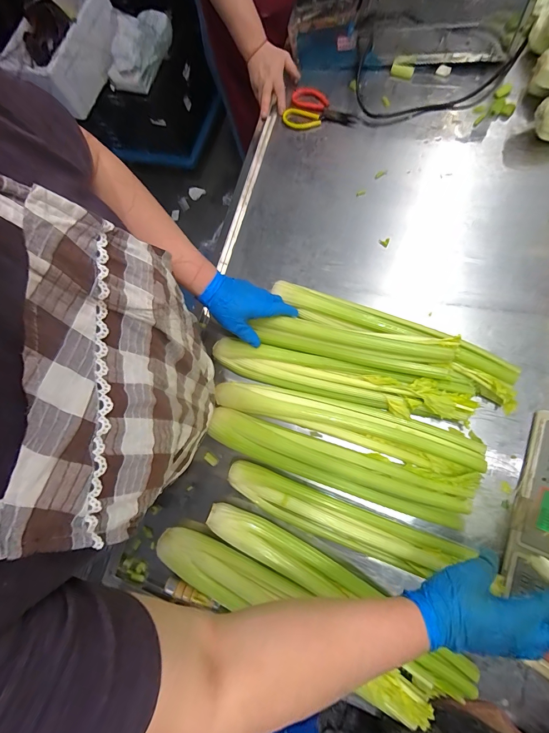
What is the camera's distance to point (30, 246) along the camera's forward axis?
212 millimetres

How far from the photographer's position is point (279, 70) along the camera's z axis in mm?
719

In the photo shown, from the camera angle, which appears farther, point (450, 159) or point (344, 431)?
point (450, 159)

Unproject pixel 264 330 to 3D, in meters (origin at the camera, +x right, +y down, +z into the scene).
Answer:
(-0.017, -0.063, 0.586)

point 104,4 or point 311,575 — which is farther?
point 104,4

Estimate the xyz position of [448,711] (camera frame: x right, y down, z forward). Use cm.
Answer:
(23.2, 45.9, 44.5)

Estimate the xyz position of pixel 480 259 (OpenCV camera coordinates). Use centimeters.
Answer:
(36.2, -18.7, 58.7)

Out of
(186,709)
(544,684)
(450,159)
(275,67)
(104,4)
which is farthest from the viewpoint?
(104,4)

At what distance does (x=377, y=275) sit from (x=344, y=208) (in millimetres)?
156

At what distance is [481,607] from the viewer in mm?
336

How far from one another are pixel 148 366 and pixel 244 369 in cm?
30.0

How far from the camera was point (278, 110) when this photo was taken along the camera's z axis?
737 millimetres

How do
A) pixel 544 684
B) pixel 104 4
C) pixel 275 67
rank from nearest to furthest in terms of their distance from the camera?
pixel 544 684 → pixel 275 67 → pixel 104 4

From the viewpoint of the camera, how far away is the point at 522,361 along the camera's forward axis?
548 mm

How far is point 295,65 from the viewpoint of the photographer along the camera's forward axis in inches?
28.95

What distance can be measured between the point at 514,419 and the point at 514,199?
38.8 centimetres

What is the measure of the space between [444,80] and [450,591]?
89.8 centimetres

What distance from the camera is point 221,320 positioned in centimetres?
51.9

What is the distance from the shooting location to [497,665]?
0.464 m

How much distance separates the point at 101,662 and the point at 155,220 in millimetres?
456

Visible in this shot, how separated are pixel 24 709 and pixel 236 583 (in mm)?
391

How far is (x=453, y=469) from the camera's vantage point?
504 mm

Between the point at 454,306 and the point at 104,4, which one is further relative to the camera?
the point at 104,4
